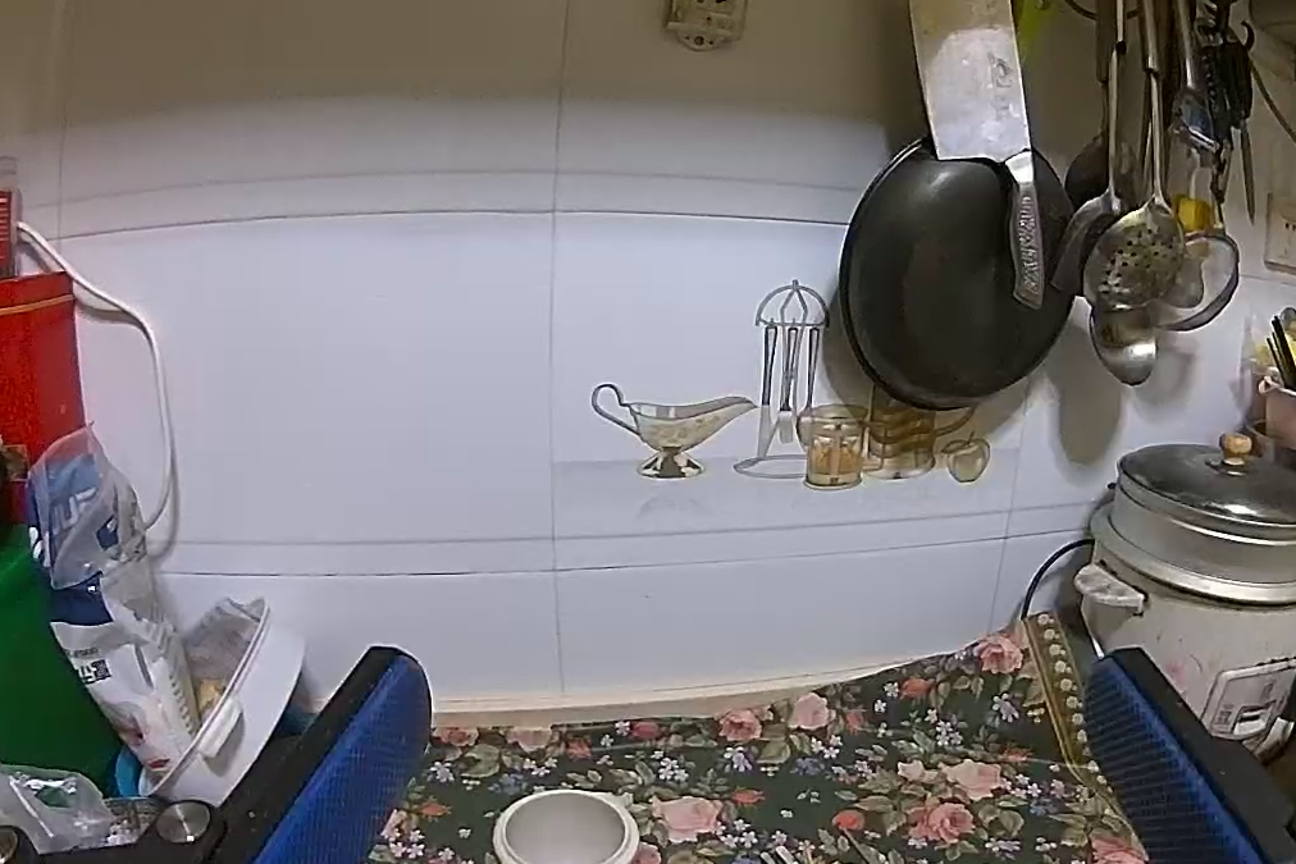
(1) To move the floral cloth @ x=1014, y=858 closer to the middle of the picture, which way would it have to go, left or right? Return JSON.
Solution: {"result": "left"}
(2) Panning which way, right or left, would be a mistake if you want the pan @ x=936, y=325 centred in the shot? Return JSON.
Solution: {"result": "left"}
